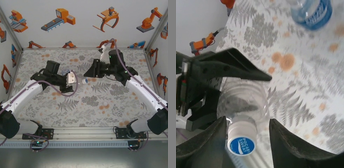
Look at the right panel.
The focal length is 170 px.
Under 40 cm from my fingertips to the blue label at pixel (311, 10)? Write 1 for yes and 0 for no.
1

